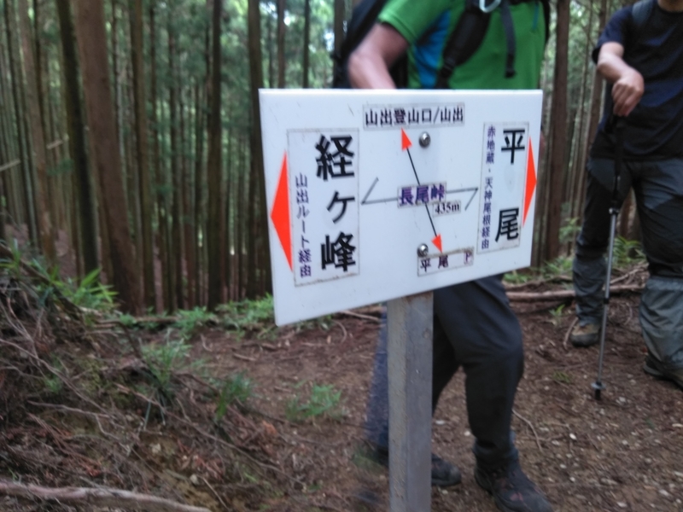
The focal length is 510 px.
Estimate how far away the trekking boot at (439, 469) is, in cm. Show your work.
Edges: (375, 446), (461, 480)
Real size ~ 28.8 cm
Apparent size = sqrt((461 - 375)**2 + (480 - 446)**2) = 92 px
Depth = focal length * real size / apparent size = 510 * 28.8 / 92 = 159.7 cm
